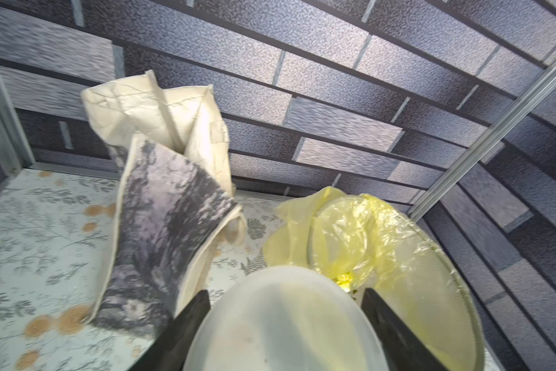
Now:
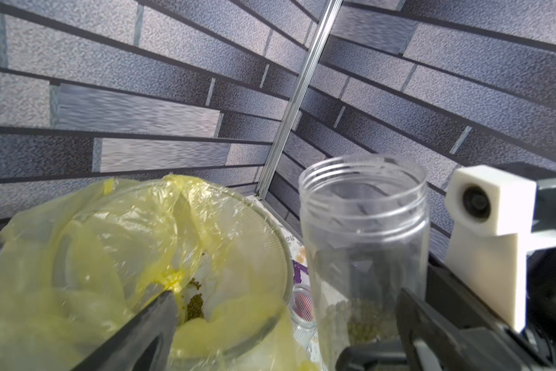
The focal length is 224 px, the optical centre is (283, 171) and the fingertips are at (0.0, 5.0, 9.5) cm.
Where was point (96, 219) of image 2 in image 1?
[322, 219]
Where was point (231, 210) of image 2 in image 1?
[413, 246]
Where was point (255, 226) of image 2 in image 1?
[432, 271]
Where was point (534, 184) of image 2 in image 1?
out of view
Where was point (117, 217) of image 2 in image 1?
[333, 221]
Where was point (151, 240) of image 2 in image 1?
[349, 246]
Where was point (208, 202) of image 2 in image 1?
[392, 229]
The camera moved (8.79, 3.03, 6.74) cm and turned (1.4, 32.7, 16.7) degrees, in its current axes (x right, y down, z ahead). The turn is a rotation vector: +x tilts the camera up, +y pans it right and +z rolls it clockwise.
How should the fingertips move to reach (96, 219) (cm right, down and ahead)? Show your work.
Same point in image 1: (322, 219)
Lens distortion: small
With the camera's turn undone = (322, 219) rotated by (-1.4, -32.7, -16.7) degrees = (205, 233)
Shift in x = 205 − 96 = 109 px
Pixels from centre = 205 − 283 = -78 px
Depth = (focal length × move right − pixels from centre × move ahead) ÷ shift = (224 × 8.79 − (-78) × 6.74) ÷ 109 = (1968.96 − (-525.72)) ÷ 109 = 2494.68 ÷ 109 = 22.9 cm
Right of the camera ≈ -19.2 cm
Down from the camera ≈ 4.6 cm
From the fingertips = (right, down, depth) − fingertips = (-19.2, 4.6, 22.9) − (0.0, 5.0, 9.5) = (-19.2, -0.4, 13.4) cm
Between the fingers? no
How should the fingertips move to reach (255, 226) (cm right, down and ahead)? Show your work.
Same point in image 1: (432, 271)
Lens distortion: small
With the camera's turn undone = (432, 271) rotated by (-1.4, -32.7, -16.7) degrees = (307, 236)
Shift in x = 307 − 255 = 52 px
Pixels from centre = 307 − 283 = 24 px
Depth = (focal length × move right − pixels from centre × move ahead) ÷ shift = (224 × 8.79 − 24 × 6.74) ÷ 52 = (1968.96 − 161.76) ÷ 52 = 1807.2 ÷ 52 = 34.8 cm
Right of the camera ≈ -4.3 cm
Down from the camera ≈ 8.0 cm
From the fingertips = (right, down, depth) − fingertips = (-4.3, 8.0, 34.8) − (0.0, 5.0, 9.5) = (-4.3, 3.0, 25.3) cm
Between the fingers? no
